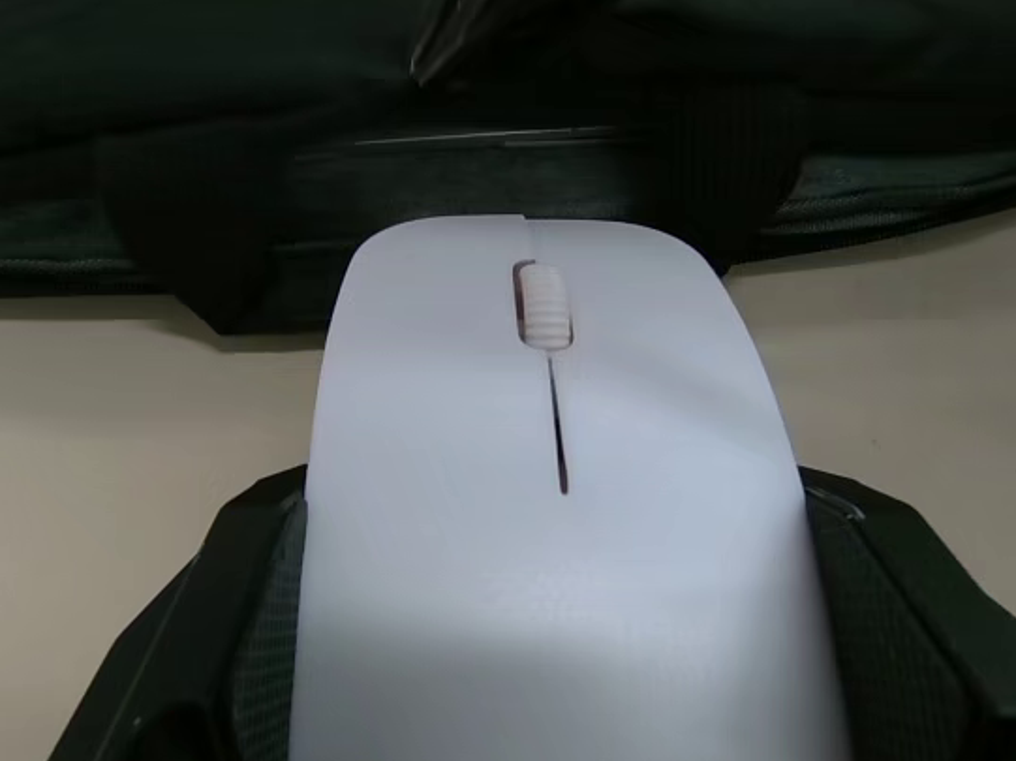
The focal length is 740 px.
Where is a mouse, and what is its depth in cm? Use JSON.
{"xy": [564, 654], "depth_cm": 7.2}
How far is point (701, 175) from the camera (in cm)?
16.0
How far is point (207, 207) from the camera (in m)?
0.162
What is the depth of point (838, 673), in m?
0.075
